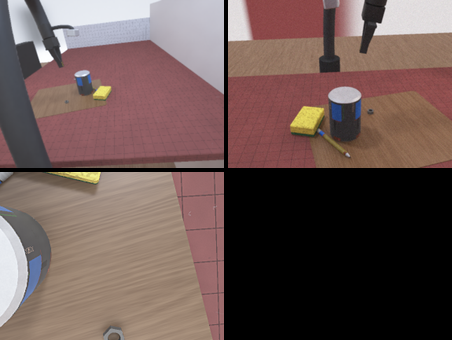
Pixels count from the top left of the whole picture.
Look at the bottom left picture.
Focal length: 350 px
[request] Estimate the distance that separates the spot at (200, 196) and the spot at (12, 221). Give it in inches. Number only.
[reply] 6.5
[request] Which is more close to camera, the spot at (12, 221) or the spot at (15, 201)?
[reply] spot at (12, 221)
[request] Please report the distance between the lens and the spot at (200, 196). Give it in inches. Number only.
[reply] 11.3
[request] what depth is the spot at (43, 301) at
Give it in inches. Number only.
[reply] 11.3
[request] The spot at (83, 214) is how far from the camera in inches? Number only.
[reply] 11.1
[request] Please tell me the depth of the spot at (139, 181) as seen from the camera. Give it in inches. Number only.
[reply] 11.1
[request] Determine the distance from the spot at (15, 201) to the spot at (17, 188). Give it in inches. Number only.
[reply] 0.4
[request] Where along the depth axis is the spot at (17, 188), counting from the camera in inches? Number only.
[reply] 11.0
